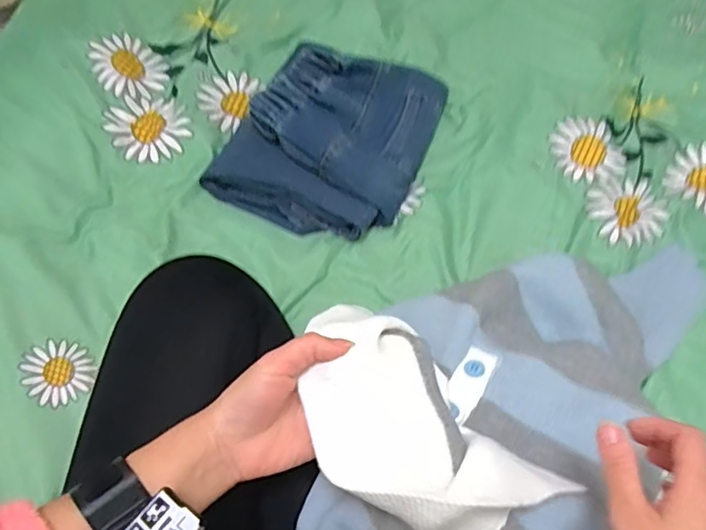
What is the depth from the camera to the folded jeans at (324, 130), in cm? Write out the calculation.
Opposite edges: (368, 58), (289, 232)
True size parallel to the image plane ≈ 22.6 cm
Size in the image = √((368 - 289)² + (232 - 58)²) = 191 px
Focal length ≈ 570 px
Distance from the camera = focal length · true size / size in the image = 570 · 22.6 / 191 = 67.4 cm
